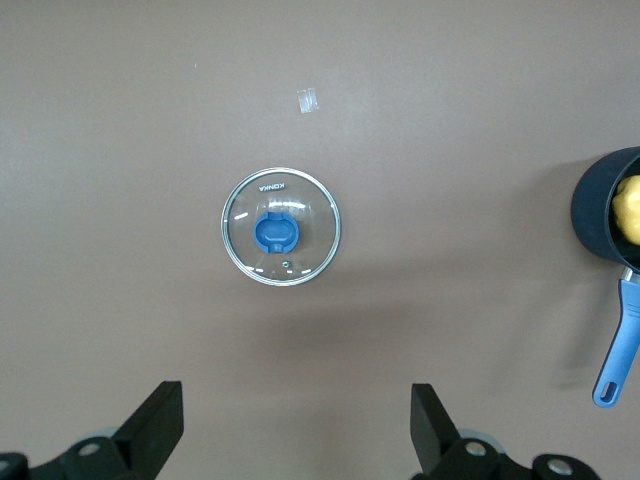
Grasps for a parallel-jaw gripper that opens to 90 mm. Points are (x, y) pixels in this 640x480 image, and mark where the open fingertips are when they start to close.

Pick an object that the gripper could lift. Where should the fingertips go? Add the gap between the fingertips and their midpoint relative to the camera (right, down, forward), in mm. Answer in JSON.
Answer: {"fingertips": [[261, 207], [298, 252]], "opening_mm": 81, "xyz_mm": [-60, -20, 540]}

